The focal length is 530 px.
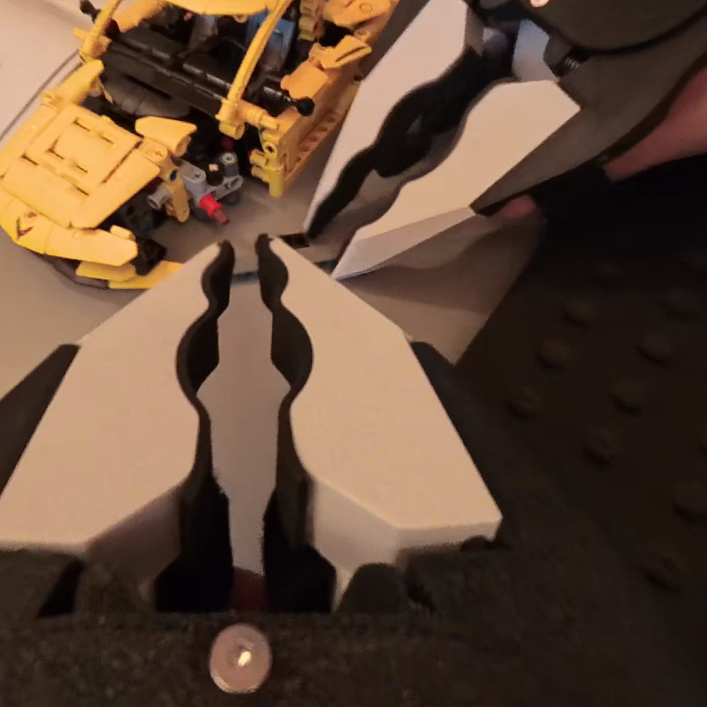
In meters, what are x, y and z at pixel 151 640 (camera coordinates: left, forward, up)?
(0.020, 0.052, -0.027)

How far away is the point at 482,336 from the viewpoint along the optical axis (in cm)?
20.3

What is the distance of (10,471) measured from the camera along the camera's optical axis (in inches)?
2.60

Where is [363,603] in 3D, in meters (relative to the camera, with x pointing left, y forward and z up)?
(0.000, 0.062, -0.027)

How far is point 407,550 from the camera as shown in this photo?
0.069 metres

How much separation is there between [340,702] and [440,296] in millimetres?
185

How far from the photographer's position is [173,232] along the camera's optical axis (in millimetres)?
221

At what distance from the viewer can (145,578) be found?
72 millimetres

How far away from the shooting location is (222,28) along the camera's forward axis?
223 mm

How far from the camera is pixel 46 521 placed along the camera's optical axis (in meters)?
0.062

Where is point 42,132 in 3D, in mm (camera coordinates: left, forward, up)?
(130, 189, 92)

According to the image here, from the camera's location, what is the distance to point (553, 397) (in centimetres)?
18.7

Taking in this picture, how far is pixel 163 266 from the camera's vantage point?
20.5 centimetres
